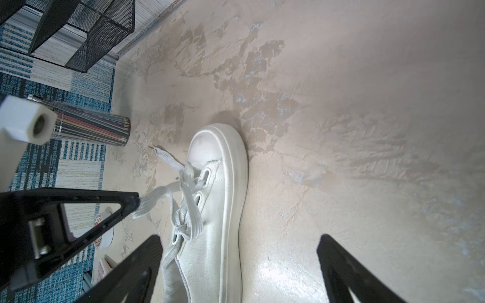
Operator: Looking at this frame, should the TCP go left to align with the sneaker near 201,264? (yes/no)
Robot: yes
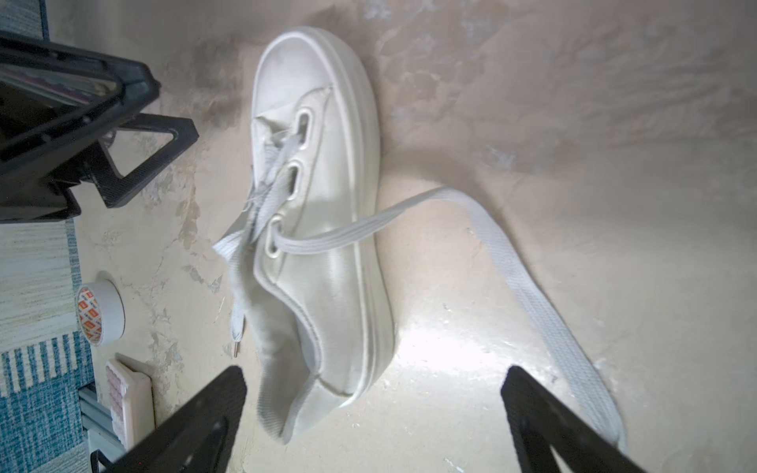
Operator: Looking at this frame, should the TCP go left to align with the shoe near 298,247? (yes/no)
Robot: yes
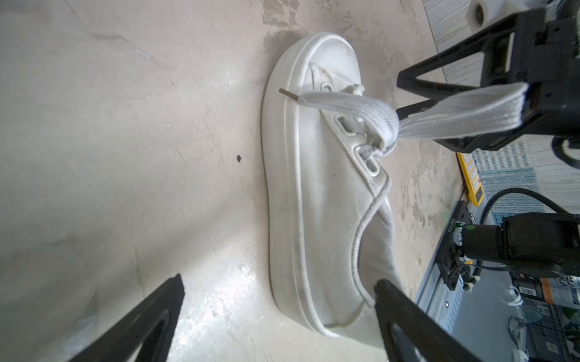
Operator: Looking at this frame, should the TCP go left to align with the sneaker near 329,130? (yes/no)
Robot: no
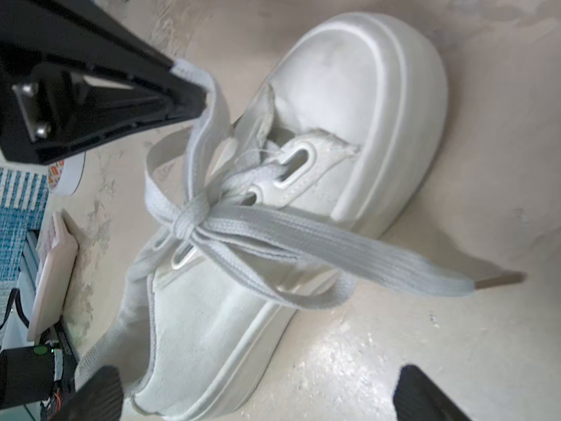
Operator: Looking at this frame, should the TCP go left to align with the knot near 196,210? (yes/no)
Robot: yes
